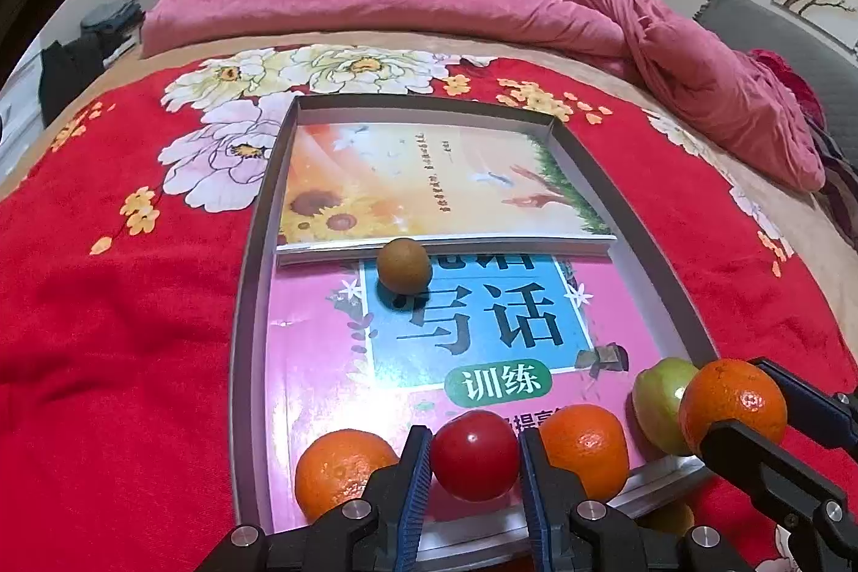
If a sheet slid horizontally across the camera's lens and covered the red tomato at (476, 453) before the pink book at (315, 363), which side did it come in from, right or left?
right
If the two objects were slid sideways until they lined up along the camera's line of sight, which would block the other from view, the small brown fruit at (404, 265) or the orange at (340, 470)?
the orange
